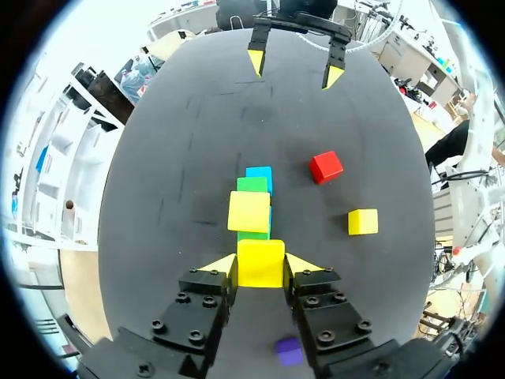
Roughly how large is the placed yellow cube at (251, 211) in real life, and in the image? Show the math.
Physical size ≈ 3.0 cm
Opposite edges: (229, 210), (269, 213)
Apparent size = sqrt((269 - 229)^2 + (213 - 210)^2) = 40 px
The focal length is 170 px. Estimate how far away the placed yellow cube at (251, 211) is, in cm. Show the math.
Distance = focal length * physical size / apparent size = 170 * 3.0 / 40 = 12.8 cm
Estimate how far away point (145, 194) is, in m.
0.23
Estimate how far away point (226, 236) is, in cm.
20.8
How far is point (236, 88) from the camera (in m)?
0.27
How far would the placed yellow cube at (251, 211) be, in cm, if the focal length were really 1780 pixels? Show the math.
Distance = focal length * physical size / apparent size = 1780 * 3.0 / 40 = 133.5 cm
